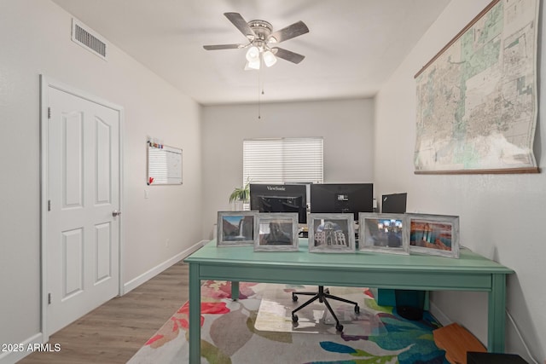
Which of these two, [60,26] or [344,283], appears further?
[60,26]

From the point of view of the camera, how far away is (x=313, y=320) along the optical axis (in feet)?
8.02

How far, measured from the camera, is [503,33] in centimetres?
156

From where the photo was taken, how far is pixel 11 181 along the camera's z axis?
6.28 feet

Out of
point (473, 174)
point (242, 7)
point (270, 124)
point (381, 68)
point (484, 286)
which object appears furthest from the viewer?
point (270, 124)

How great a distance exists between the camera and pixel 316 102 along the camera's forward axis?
498 centimetres

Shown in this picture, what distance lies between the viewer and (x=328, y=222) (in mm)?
1851

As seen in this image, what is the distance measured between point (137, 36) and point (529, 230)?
11.2ft

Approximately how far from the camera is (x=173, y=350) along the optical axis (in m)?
2.04

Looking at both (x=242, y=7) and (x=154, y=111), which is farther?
(x=154, y=111)

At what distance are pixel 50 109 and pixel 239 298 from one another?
243cm

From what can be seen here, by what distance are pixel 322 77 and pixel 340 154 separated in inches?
62.2

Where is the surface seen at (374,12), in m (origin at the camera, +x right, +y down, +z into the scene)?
(0.86, -1.45, 2.33)

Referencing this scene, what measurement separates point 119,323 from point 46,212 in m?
1.13

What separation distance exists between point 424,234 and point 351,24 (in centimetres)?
195

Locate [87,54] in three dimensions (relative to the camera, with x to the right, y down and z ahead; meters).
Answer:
(-1.75, -1.20, 2.58)

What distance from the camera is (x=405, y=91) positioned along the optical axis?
3186mm

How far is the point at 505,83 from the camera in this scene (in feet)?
5.07

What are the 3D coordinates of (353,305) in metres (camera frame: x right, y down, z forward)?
(0.81, 1.24, 2.74)

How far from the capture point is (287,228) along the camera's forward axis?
6.18 feet

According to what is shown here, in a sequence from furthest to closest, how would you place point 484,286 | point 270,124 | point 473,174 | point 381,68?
point 270,124, point 381,68, point 473,174, point 484,286

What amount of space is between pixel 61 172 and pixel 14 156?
0.41 metres

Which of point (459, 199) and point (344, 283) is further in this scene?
point (459, 199)
